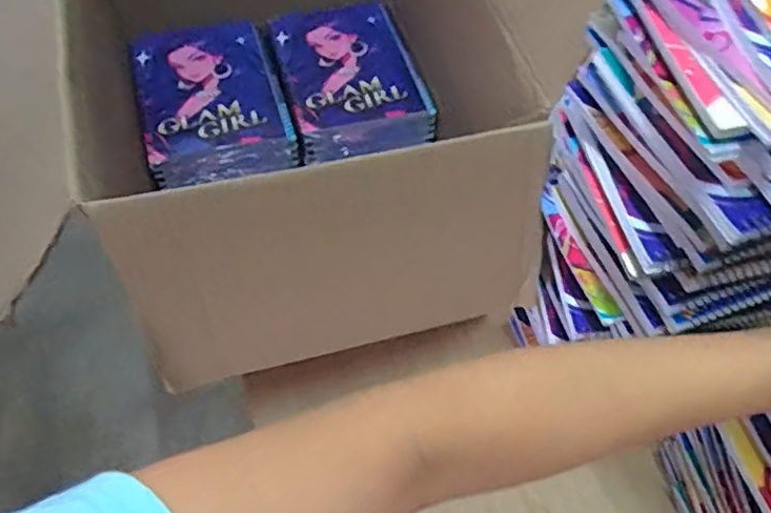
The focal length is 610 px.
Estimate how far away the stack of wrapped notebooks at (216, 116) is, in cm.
72.2
